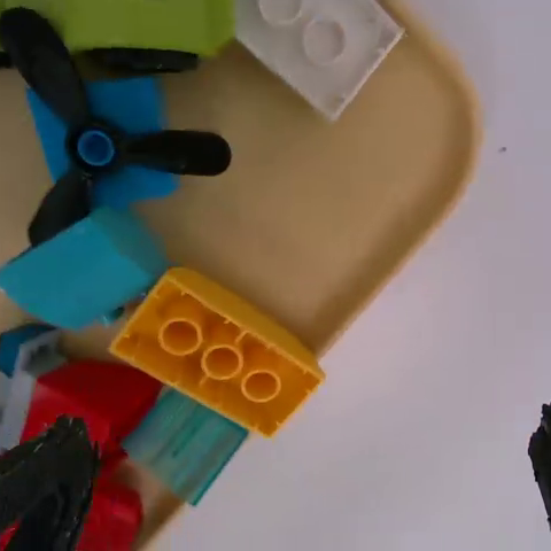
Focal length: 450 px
Input: Within the frame, could more equal-width items be lined up side by side to the left of the black propeller seen at (175,153) than to its right?
Output: No
Input: Counting pixel rows from the top of the image, which of the teal block seen at (78,277) or the green block seen at (136,23) has the lower row index?
Output: The green block
